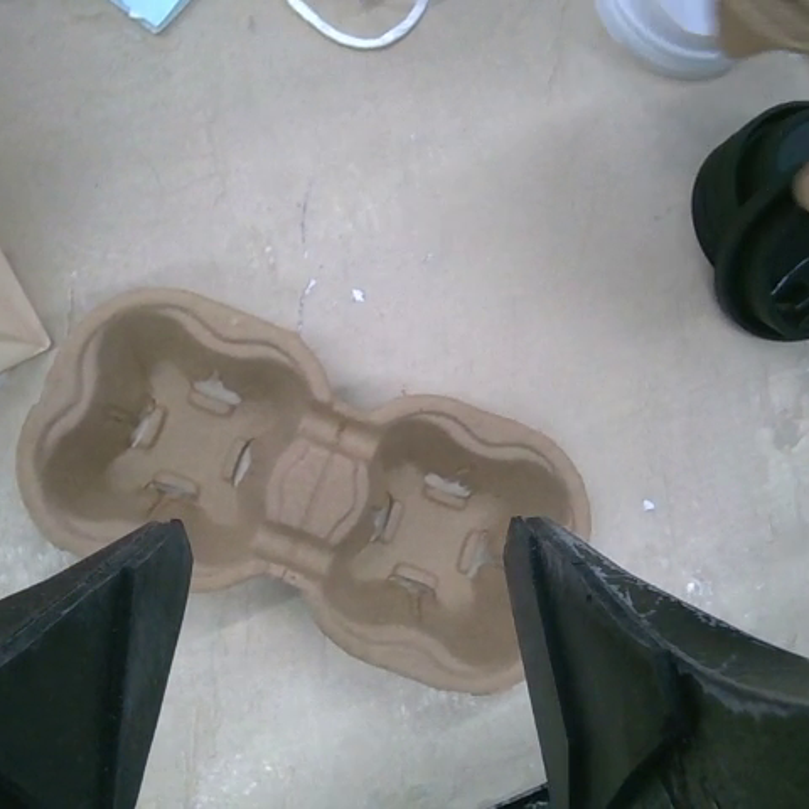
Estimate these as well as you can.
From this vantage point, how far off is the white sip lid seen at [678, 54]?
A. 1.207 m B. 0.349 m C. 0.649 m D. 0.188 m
B
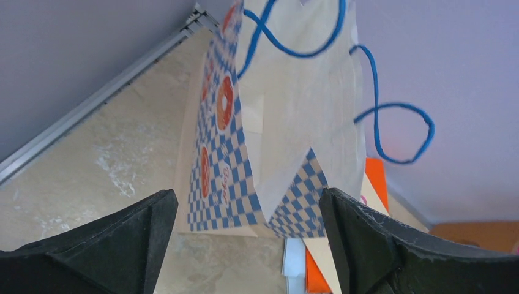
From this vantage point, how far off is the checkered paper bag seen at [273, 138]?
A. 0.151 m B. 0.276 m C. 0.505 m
C
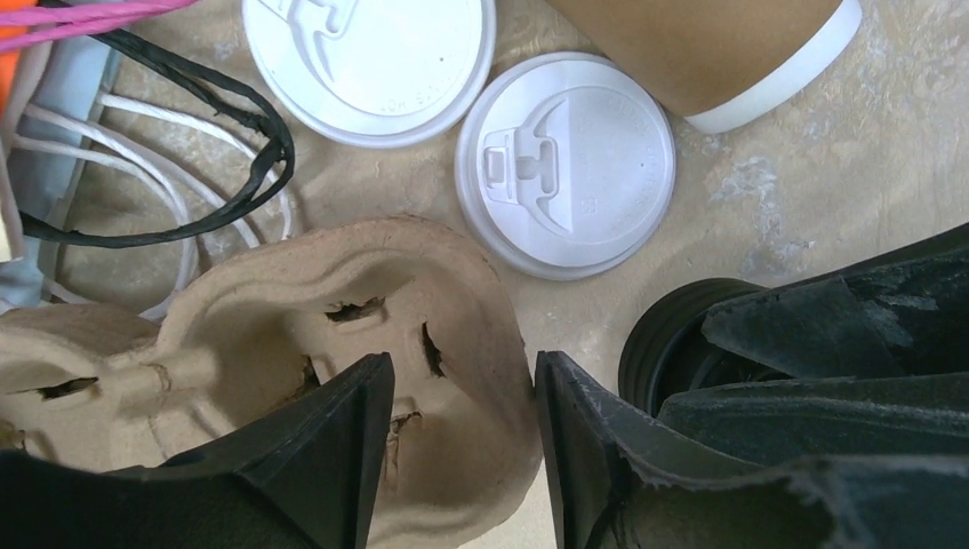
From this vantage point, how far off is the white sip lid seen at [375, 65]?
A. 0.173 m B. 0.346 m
A
